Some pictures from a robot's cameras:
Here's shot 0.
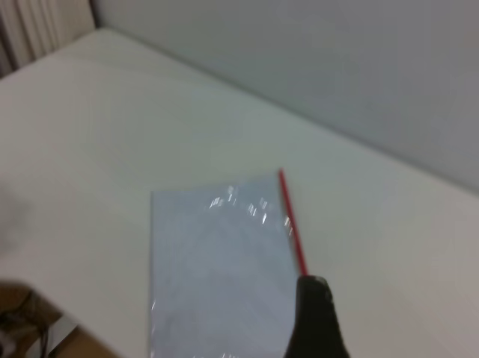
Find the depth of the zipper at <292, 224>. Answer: around 0.739 m
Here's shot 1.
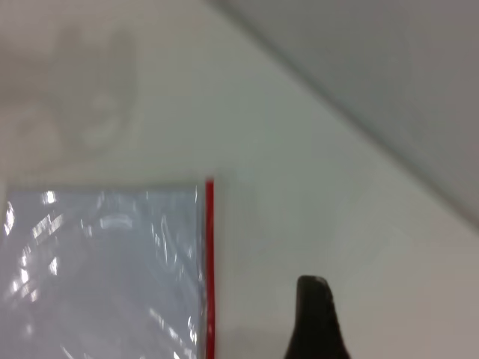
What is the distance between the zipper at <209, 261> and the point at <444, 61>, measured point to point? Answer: around 0.311 m
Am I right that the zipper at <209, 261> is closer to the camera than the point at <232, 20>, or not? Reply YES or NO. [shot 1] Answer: YES
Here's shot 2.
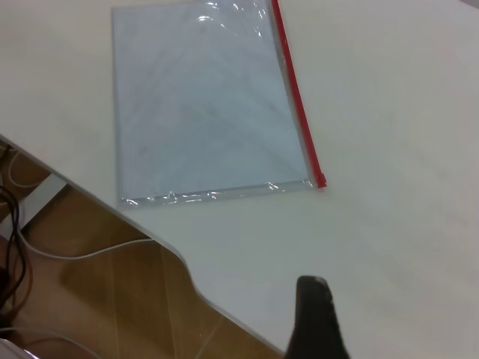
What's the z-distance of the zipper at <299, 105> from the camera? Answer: around 0.583 m
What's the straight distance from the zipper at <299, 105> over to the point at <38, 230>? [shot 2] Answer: around 0.953 m
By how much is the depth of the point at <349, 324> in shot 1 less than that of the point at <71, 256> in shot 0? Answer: 0.184 m
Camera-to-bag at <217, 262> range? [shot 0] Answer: around 0.689 m
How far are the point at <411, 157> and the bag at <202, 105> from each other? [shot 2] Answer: around 0.263 m
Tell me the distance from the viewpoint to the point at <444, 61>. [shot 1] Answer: around 0.411 m
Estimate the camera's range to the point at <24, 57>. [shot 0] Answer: around 1.061 m
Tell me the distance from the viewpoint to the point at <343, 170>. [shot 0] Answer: around 0.826 m
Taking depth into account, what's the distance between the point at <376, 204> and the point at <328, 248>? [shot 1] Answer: around 0.086 m
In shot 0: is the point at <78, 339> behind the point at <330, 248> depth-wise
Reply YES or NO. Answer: YES
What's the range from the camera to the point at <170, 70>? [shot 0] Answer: around 1.021 m
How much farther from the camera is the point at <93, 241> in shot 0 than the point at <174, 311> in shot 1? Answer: 0.221 m
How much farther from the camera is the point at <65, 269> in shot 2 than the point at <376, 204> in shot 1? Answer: 0.655 m
